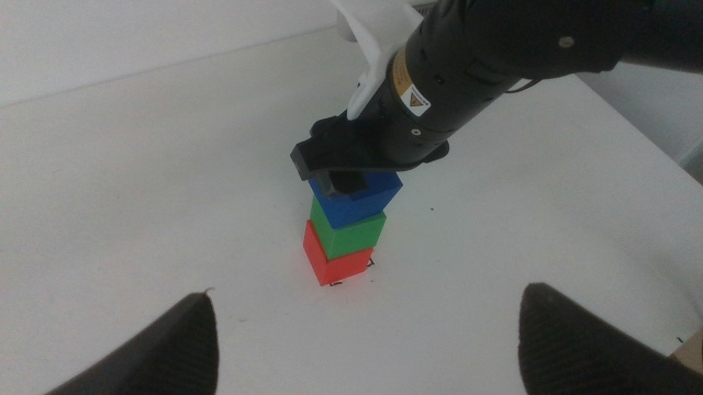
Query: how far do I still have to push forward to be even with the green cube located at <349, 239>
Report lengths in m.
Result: 0.288 metres
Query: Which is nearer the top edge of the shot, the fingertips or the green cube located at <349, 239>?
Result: the green cube located at <349, 239>
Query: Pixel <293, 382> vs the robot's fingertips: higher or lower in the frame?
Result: lower
